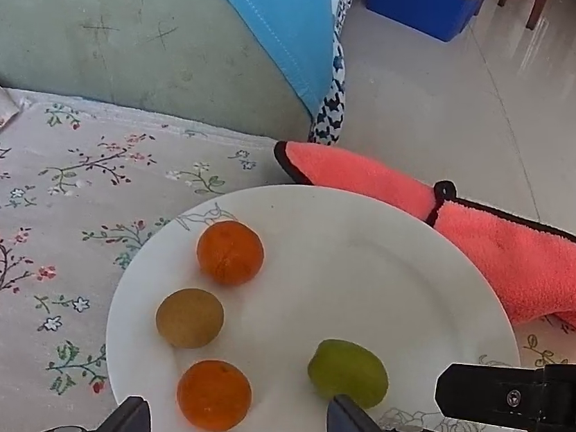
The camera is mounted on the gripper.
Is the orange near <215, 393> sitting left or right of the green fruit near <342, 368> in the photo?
Left.

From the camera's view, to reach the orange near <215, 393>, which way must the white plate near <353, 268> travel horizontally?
Left.

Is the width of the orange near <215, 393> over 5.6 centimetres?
No.

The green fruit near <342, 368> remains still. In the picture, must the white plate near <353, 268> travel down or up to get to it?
Down.

